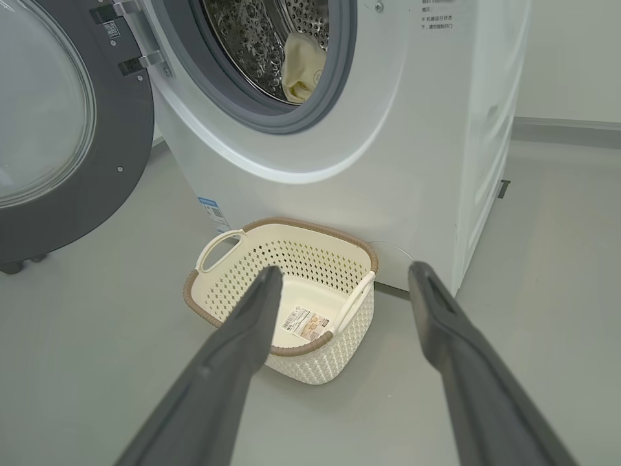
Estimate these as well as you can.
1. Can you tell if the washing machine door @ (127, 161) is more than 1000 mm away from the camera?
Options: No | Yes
No
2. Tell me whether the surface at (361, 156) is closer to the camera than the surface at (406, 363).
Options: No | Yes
Yes
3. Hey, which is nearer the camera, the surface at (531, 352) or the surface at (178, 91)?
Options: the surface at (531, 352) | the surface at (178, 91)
the surface at (531, 352)
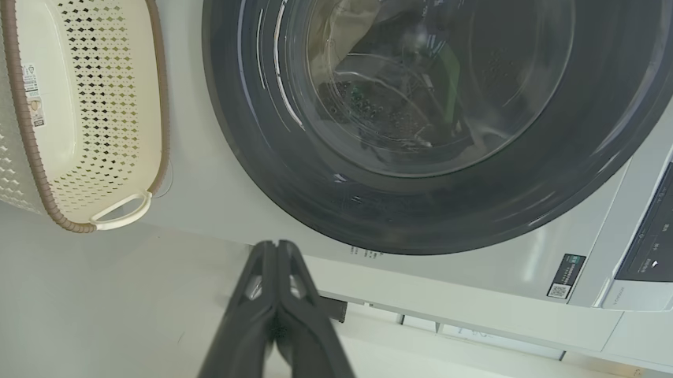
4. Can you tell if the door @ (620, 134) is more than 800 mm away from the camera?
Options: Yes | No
No
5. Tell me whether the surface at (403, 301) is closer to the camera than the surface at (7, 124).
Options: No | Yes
No
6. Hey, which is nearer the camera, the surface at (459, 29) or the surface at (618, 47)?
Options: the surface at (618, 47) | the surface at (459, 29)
the surface at (618, 47)
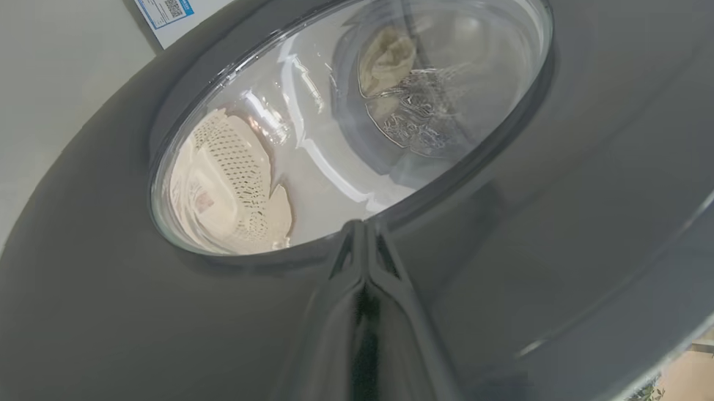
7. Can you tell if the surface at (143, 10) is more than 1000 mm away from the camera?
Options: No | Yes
No
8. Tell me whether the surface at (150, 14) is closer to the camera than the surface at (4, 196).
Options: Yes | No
No
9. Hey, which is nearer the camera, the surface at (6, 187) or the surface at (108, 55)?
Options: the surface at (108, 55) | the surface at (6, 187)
the surface at (6, 187)
